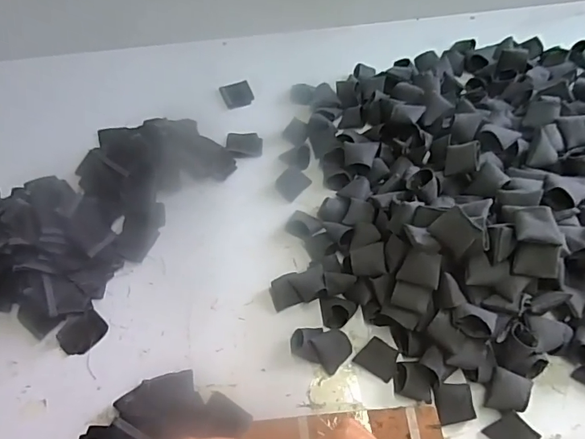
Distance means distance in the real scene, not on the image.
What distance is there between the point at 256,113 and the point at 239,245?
25.2 cm

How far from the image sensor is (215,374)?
18.75 inches

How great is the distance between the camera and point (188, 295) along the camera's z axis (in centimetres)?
53.9

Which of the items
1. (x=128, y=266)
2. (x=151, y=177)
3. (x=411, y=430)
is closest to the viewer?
(x=411, y=430)

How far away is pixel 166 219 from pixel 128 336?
17.0 cm

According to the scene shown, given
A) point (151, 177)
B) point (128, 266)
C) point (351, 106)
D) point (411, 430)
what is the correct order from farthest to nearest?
point (351, 106), point (151, 177), point (128, 266), point (411, 430)

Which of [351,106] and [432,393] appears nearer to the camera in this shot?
[432,393]

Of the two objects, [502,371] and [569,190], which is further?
[569,190]

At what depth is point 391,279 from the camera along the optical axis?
48.9 cm

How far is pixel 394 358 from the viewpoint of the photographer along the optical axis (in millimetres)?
473

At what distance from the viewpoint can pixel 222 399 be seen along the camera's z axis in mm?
449

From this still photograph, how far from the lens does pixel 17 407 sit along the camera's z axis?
1.489 feet

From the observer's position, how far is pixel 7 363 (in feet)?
1.58

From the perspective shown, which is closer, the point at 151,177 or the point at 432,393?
the point at 432,393

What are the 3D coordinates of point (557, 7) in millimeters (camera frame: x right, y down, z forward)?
(448, -351, 858)

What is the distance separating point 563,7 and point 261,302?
29.21 inches

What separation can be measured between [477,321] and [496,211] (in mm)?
145

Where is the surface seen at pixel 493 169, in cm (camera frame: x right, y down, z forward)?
(22.6, -5.3, 54.4)

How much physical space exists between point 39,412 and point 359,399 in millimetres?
344

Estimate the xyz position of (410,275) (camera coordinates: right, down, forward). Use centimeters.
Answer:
(12.0, 6.0, 47.4)

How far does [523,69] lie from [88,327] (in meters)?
0.71

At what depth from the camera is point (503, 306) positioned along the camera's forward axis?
0.46 meters

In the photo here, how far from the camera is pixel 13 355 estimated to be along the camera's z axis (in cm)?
48.7
